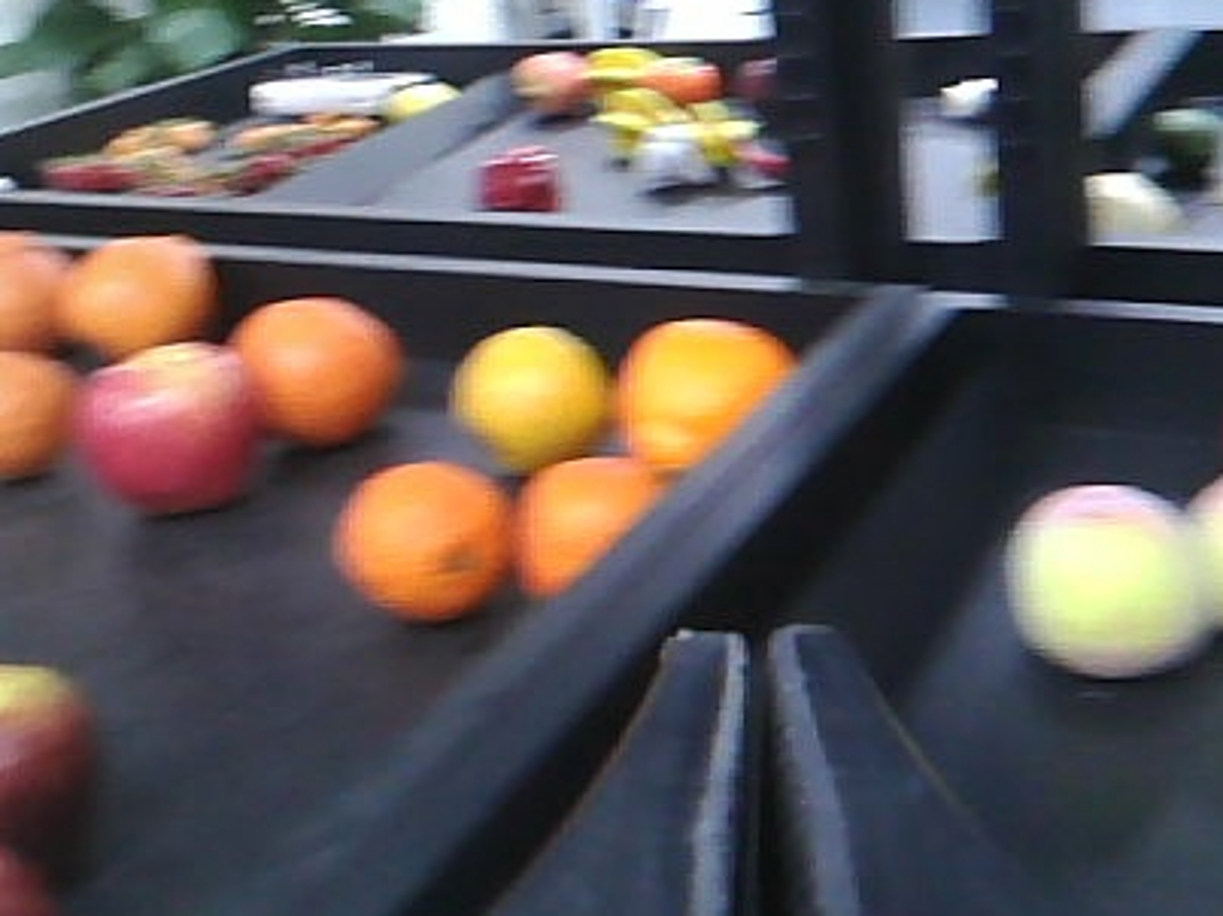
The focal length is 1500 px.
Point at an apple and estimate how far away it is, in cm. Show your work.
Location: (168, 423)
Endpoints: (154, 349), (181, 511)
Size in pixels = √((181 - 154)² + (511 - 349)²) = 164 px
Real size ≈ 9.1 cm
Distance = focal length × real size / size in pixels = 1500 × 9.1 / 164 = 83.2 cm
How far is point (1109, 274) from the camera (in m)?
0.902
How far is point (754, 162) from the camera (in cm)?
139.6
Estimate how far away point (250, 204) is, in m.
1.226
